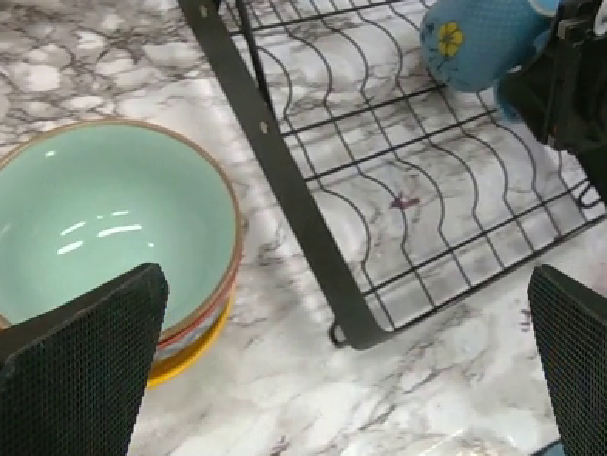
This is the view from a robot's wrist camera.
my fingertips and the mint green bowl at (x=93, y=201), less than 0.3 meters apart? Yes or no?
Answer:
yes
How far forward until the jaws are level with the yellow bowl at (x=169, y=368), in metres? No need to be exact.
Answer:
0.04 meters
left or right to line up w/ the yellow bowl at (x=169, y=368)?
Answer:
left
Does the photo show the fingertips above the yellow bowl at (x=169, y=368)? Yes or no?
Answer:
yes
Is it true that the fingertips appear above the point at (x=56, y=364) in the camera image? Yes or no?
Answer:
yes
